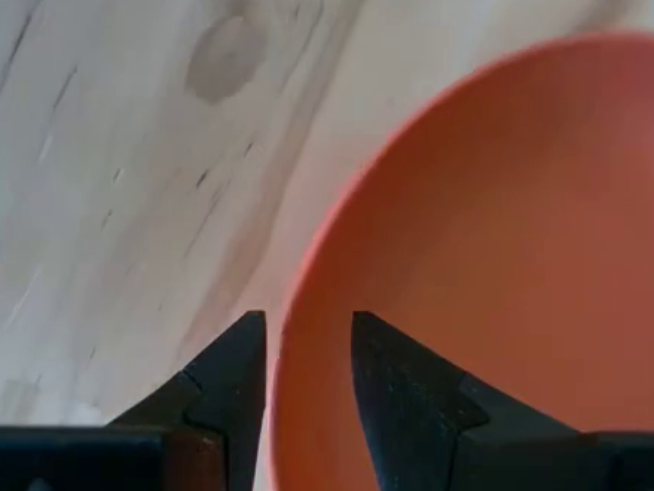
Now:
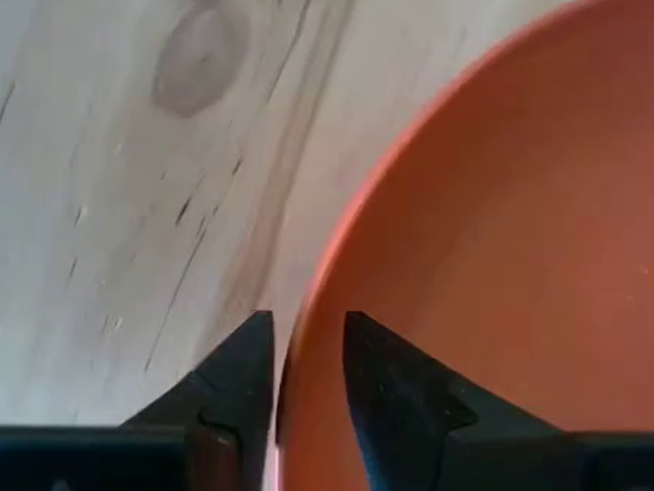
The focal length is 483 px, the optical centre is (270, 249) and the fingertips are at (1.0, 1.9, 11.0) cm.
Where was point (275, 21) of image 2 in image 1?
[290, 31]
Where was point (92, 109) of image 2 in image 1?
[136, 91]
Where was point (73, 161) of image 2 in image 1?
[117, 131]
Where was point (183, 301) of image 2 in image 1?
[194, 256]
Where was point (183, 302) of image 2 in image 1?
[194, 257]
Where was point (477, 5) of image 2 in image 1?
[456, 36]
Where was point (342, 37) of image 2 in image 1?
[343, 50]
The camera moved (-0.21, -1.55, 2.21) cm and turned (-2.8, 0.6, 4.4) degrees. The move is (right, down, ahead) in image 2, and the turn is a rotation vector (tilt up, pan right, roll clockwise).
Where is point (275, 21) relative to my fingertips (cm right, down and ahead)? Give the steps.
Same point in image 1: (290, 31)
Lens distortion: small
With the camera's turn undone = (290, 31) rotated by (2.8, -0.6, -4.4) degrees = (267, 1)
Disparity in y = 1 − 21 = -20 px
Pixels from centre = 1 − 249 = -248 px
Depth = (focal length × move down − pixels from centre × move ahead) / disparity = (483 × (-1.55) − (-248) × 2.21) / (-20) = (-748.65 − (-548.08)) / (-20) = -200.57 / (-20) = 10.0 cm
Right of the camera = (x − centre x) × depth / focal length = (275 − 270) × 10.0 / 483 = 0.1 cm
Down from the camera = (y − centre y) × depth / focal length = (21 − 249) × 10.0 / 483 = -4.7 cm
Offset = (right, down, depth) − fingertips = (0.1, -4.7, 10.0) − (1.0, 1.9, 11.0) = (-0.9, -6.6, -1.0) cm
Between the fingers? no
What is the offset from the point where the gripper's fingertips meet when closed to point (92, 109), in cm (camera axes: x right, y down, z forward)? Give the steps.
Same point in image 1: (136, 91)
Lens distortion: small
With the camera's turn undone = (136, 91) rotated by (2.8, -0.6, -4.4) degrees = (115, 75)
Disparity in y = 75 − 109 = -34 px
Pixels from centre = 75 − 249 = -174 px
Depth = (focal length × move down − pixels from centre × move ahead) / disparity = (483 × (-1.55) − (-174) × 2.21) / (-34) = (-748.65 − (-384.54)) / (-34) = -364.11 / (-34) = 10.7 cm
Right of the camera = (x − centre x) × depth / focal length = (92 − 270) × 10.7 / 483 = -3.9 cm
Down from the camera = (y − centre y) × depth / focal length = (109 − 249) × 10.7 / 483 = -3.1 cm
Offset = (right, down, depth) − fingertips = (-3.9, -3.1, 10.7) − (1.0, 1.9, 11.0) = (-4.9, -5.0, -0.3) cm
Between the fingers? no
